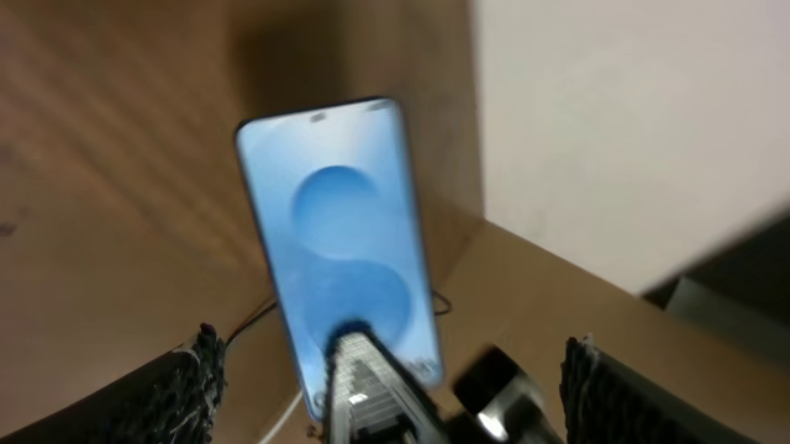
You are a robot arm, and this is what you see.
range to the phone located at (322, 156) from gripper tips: 11.2 centimetres
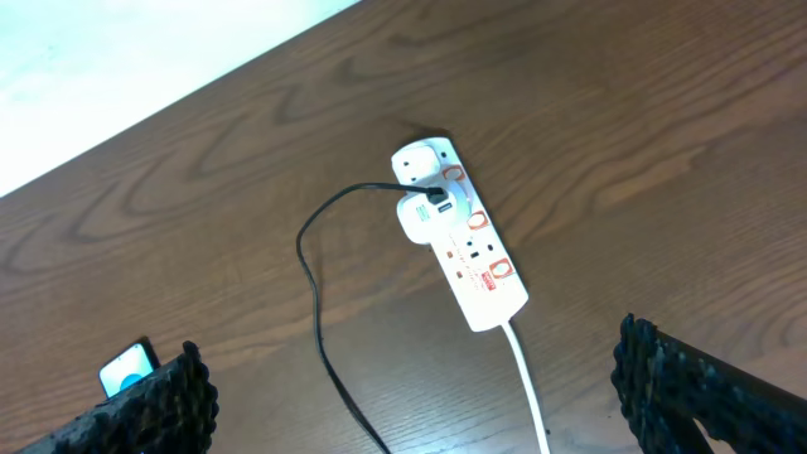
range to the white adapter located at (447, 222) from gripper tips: 30.2 centimetres
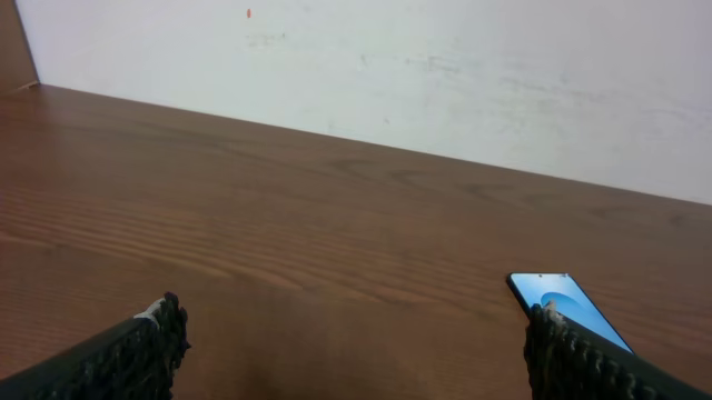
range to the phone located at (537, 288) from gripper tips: 32.1 centimetres
